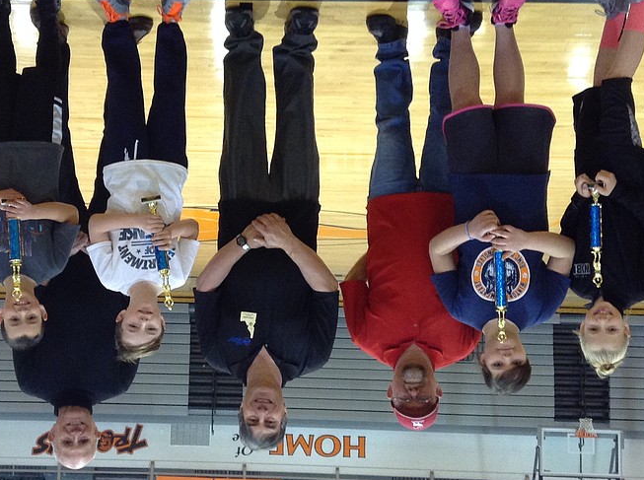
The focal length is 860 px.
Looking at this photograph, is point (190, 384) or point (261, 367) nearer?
point (261, 367)

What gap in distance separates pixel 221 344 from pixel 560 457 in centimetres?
748

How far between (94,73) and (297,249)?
1854mm

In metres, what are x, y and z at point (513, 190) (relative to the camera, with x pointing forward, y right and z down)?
(3.49, 0.75, -0.19)

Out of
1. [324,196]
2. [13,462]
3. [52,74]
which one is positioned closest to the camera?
[52,74]

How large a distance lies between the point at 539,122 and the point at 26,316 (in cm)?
225

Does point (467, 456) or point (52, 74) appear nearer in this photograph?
point (52, 74)

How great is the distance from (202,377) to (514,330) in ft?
31.0

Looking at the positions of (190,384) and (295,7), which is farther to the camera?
(190,384)

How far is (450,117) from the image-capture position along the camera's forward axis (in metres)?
3.63

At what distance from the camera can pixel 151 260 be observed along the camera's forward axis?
3524 mm

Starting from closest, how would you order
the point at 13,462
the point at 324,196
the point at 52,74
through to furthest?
1. the point at 52,74
2. the point at 324,196
3. the point at 13,462

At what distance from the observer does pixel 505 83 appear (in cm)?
361

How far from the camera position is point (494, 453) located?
12.8 metres

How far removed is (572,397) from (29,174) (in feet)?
35.6

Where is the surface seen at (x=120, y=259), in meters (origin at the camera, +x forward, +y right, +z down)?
(3.54, -0.84, 0.08)

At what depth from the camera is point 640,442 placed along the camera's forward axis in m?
12.9

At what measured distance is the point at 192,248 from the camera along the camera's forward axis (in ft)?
11.9

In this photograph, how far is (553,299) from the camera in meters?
3.68

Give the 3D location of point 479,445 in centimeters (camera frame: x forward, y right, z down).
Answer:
(1281, 228, 301)

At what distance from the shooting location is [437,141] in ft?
13.3

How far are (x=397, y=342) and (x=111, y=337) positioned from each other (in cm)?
131

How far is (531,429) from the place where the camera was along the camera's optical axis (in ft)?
42.0
